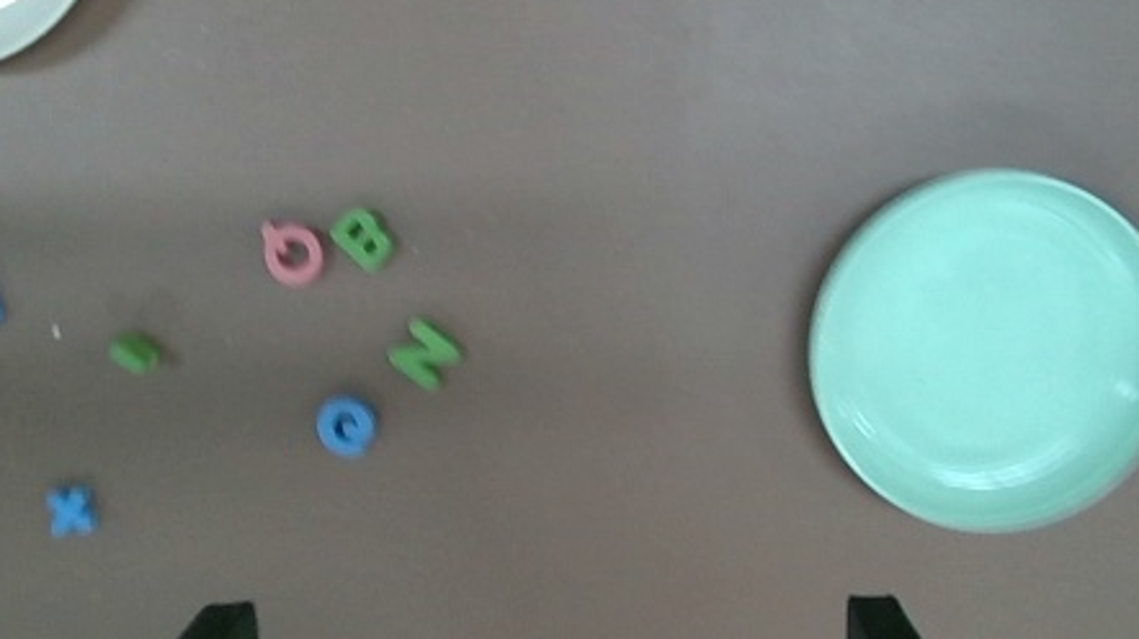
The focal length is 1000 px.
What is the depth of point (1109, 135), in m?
0.546
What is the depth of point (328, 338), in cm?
56.7
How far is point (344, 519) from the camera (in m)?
0.581
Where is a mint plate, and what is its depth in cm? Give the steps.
Location: (998, 351)
Edge pixels: (994, 171), (994, 532)
Size in the image = 532 − 171 = 361 px
Actual size ≈ 20.0 cm
Depth = focal length × actual size ÷ size in the image = 1000 × 20.0 ÷ 361 = 55.4 cm
